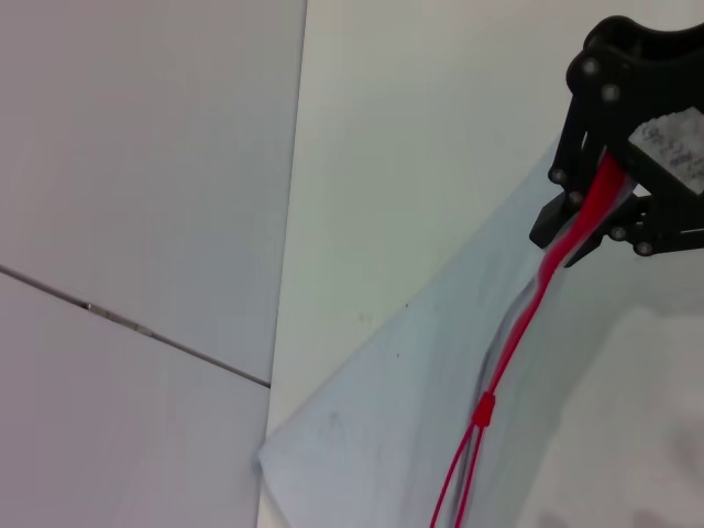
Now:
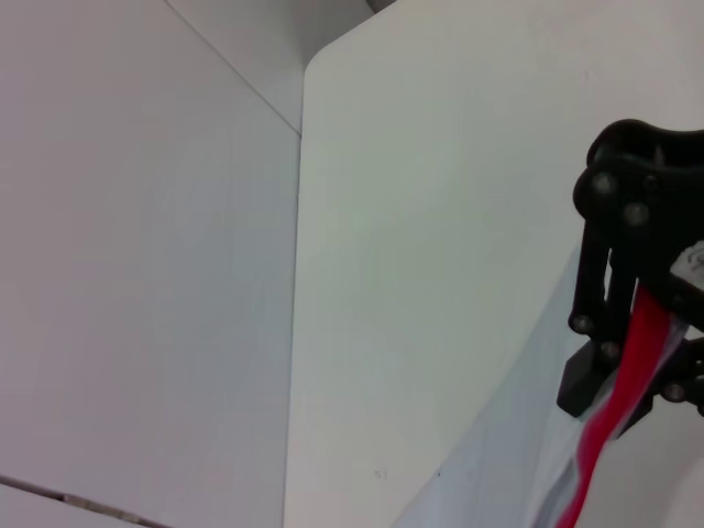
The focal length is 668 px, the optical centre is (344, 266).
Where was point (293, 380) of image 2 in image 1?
[282, 226]
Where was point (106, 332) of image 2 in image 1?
[118, 166]
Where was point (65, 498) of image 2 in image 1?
[88, 307]
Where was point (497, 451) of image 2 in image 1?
[463, 291]
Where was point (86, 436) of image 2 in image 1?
[104, 256]
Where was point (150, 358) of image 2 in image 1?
[157, 193]
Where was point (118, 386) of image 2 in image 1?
[130, 216]
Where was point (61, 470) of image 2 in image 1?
[84, 283]
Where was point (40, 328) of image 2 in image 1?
[60, 156]
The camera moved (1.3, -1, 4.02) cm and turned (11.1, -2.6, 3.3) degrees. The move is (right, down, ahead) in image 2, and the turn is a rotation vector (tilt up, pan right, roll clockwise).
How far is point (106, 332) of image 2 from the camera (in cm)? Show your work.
In image 1: (118, 166)
Lens distortion: small
With the camera's turn undone = (118, 166) rotated by (-11.1, 2.6, -3.3) degrees = (151, 309)
Shift in x = 151 - 106 = 45 px
Pixels from centre = 151 - 344 = -193 px
Depth = (focal length * move right - pixels from centre * move ahead) / shift = (668 * 1.3 - (-193) * 4.02) / 45 = (868.4 - (-775.86)) / 45 = 1644.26 / 45 = 36.5 cm
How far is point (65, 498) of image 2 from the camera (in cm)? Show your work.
In image 1: (88, 307)
Lens distortion: small
With the camera's turn undone = (88, 307) rotated by (-11.1, 2.6, -3.3) degrees = (121, 453)
Shift in x = 121 - 65 = 56 px
Pixels from centre = 121 - 344 = -223 px
Depth = (focal length * move right - pixels from centre * move ahead) / shift = (668 * 1.3 - (-223) * 4.02) / 56 = (868.4 - (-896.46)) / 56 = 1764.86 / 56 = 31.5 cm
